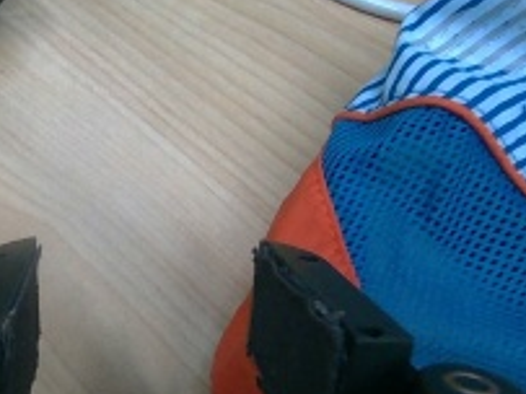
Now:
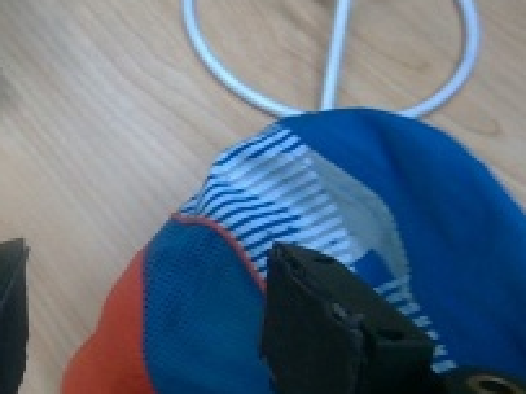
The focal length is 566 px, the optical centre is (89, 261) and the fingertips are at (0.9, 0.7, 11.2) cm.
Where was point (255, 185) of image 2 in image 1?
[473, 50]
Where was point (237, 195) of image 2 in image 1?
[454, 65]
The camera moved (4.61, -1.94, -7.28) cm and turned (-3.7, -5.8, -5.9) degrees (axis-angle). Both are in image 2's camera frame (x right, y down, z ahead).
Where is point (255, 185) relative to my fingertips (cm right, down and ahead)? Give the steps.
In image 1: (473, 50)
Lens distortion: small
Without the rotation = (473, 50) rotated by (3.7, 5.8, 5.9) degrees = (600, 36)
Parallax in x = 600 - 255 = 345 px
Pixels from centre = 600 - 89 = 511 px
Depth = (focal length * move right - pixels from centre * move ahead) / parallax = (566 * 4.61 - 511 * (-7.28)) / 345 = (2609.26 - (-3720.08)) / 345 = 6329.34 / 345 = 18.3 cm
Right of the camera = (x - centre x) * depth / focal length = (255 - 89) * 18.3 / 566 = 5.4 cm
Down from the camera = (y - centre y) * depth / focal length = (185 - 261) * 18.3 / 566 = -2.5 cm
Offset = (right, down, depth) - fingertips = (5.4, -2.5, 18.3) - (0.9, 0.7, 11.2) = (4.5, -3.2, 7.1) cm
Would the fingertips close on that exact spot? no
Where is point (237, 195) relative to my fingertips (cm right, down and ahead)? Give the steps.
In image 1: (454, 65)
Lens distortion: small
Without the rotation = (454, 65) rotated by (3.7, 5.8, 5.9) degrees = (574, 52)
Parallax in x = 574 - 237 = 337 px
Pixels from centre = 574 - 89 = 485 px
Depth = (focal length * move right - pixels from centre * move ahead) / parallax = (566 * 4.61 - 485 * (-7.28)) / 337 = (2609.26 - (-3530.8)) / 337 = 6140.06 / 337 = 18.2 cm
Right of the camera = (x - centre x) * depth / focal length = (237 - 89) * 18.2 / 566 = 4.8 cm
Down from the camera = (y - centre y) * depth / focal length = (195 - 261) * 18.2 / 566 = -2.1 cm
Offset = (right, down, depth) - fingertips = (4.8, -2.1, 18.2) - (0.9, 0.7, 11.2) = (3.9, -2.8, 7.0) cm
Would the fingertips close on that exact spot? no
